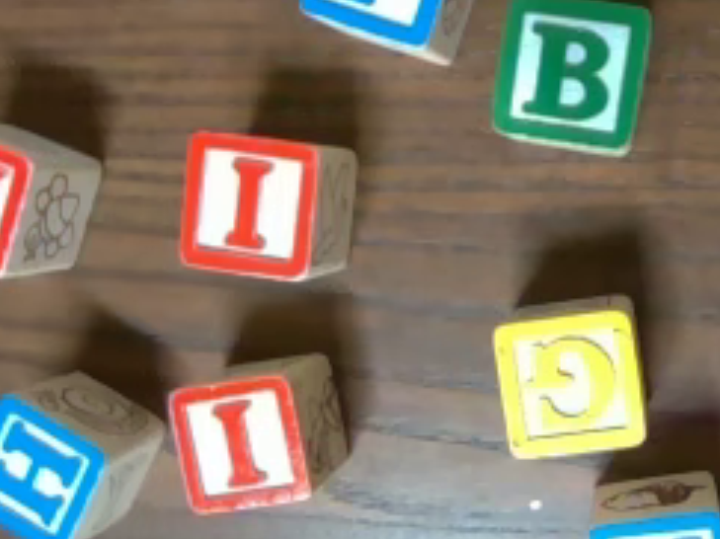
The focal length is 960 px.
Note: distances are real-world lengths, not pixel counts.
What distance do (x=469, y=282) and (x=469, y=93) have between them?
0.153ft

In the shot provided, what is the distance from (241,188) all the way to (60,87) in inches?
2.88

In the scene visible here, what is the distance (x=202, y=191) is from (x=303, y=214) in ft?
0.078

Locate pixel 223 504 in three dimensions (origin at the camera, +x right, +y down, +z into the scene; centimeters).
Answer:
(-3.0, 5.5, 23.0)

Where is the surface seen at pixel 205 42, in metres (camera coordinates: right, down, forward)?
(-0.037, -0.057, 0.254)

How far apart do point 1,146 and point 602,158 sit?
0.458ft

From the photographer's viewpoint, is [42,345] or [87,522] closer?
[87,522]

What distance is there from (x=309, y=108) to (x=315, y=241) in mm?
43

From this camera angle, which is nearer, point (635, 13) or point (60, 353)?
point (635, 13)

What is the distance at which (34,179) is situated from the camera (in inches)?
9.45

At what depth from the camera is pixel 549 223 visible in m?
0.232

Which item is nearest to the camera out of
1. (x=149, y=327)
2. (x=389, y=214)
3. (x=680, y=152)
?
(x=680, y=152)

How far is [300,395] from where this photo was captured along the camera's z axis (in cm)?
22.8

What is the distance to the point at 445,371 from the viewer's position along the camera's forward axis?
0.797 ft

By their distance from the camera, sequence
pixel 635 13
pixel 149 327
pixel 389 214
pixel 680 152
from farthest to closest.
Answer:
pixel 149 327, pixel 389 214, pixel 680 152, pixel 635 13

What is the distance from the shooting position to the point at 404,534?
25.0cm

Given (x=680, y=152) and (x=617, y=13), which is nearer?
(x=617, y=13)

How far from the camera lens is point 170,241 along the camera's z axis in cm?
26.2

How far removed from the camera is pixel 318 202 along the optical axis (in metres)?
0.220

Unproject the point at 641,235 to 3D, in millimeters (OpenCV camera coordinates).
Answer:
(68, -8, 226)

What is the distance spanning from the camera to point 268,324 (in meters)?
0.256

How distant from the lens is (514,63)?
20.2 cm

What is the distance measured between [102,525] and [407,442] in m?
0.081
